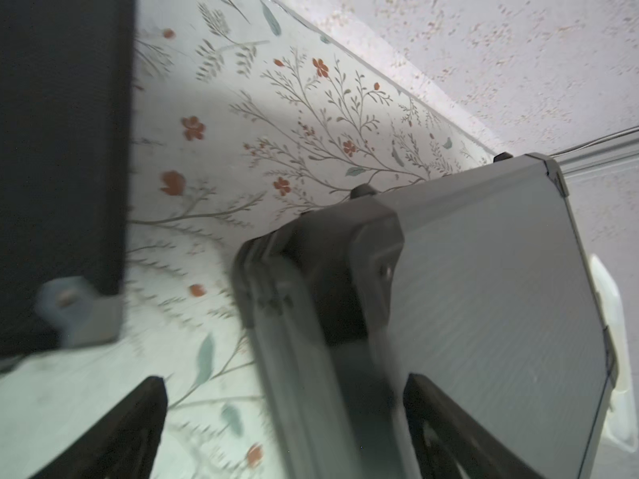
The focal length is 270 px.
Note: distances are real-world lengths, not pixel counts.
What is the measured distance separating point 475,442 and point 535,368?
0.145m

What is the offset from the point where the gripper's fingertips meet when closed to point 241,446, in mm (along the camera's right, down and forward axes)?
(-36, 64, 59)

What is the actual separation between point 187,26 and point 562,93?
0.463 meters

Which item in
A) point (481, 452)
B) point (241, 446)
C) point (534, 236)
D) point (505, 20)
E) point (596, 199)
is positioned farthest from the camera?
point (596, 199)

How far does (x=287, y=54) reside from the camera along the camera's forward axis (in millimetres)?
225

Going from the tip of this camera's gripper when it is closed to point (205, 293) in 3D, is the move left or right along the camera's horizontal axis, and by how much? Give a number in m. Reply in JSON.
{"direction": "left", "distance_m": 0.058}

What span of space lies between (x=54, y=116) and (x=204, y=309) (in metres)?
0.107

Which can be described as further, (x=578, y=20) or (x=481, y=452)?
(x=578, y=20)

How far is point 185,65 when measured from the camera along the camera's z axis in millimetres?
166

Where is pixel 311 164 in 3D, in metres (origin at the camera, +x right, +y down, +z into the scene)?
(-0.008, -0.059, 0.222)

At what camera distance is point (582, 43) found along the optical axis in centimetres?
32.1

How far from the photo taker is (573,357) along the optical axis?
0.216 m

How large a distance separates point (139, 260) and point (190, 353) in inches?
2.22

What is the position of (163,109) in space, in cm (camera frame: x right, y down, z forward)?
(-9.5, -7.4, 15.4)

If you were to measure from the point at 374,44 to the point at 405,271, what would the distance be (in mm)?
281

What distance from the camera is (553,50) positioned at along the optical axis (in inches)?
12.90

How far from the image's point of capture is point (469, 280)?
0.145 metres

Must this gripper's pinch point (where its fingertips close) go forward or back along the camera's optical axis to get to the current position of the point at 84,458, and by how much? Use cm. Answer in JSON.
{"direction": "back", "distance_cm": 4.0}

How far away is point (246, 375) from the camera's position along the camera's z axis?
0.533ft

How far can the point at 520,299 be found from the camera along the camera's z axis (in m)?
0.177

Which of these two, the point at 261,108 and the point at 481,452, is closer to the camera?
the point at 481,452

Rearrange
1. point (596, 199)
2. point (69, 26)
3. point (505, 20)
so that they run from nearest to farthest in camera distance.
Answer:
point (69, 26) < point (505, 20) < point (596, 199)

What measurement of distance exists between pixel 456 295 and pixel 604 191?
58.4 cm

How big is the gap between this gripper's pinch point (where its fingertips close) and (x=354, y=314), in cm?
3.3

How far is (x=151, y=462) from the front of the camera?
78 mm

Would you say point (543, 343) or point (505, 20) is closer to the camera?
point (543, 343)

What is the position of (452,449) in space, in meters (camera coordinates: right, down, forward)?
(0.034, 0.051, 0.075)
